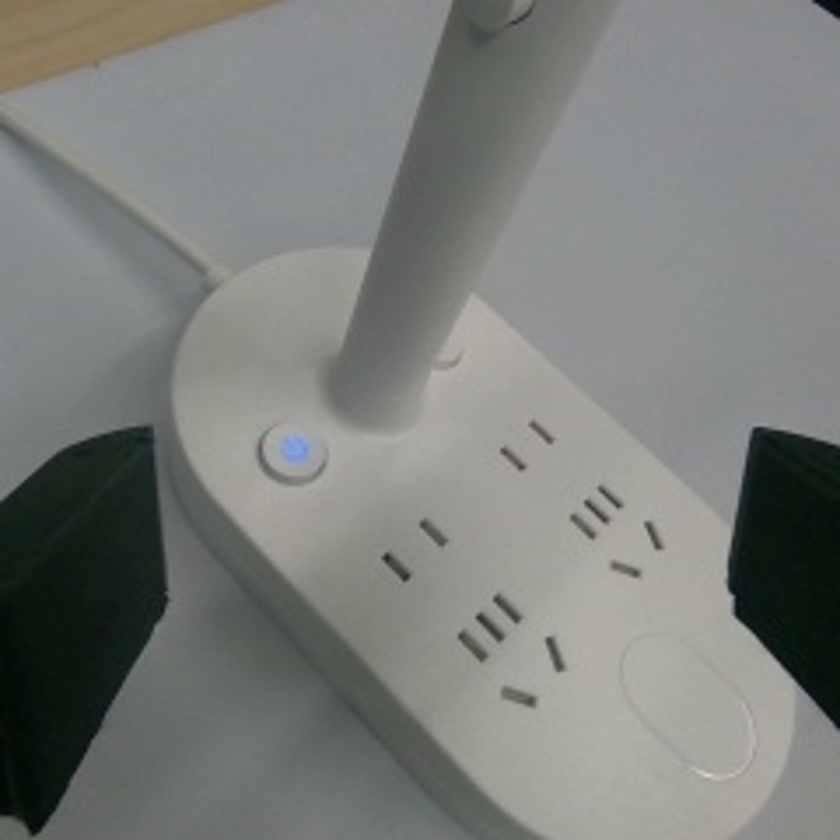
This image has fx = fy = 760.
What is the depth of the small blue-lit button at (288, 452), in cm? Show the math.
Physical size ≈ 1.5 cm
Edges: (265, 441), (321, 469)
Apparent size = √((321 - 265)² + (469 - 441)²) = 63 px
Depth = focal length × physical size / apparent size = 760 × 1.5 / 63 = 18.1 cm
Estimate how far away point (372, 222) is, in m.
0.269
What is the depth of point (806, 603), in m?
0.087
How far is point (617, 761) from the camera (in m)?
0.163
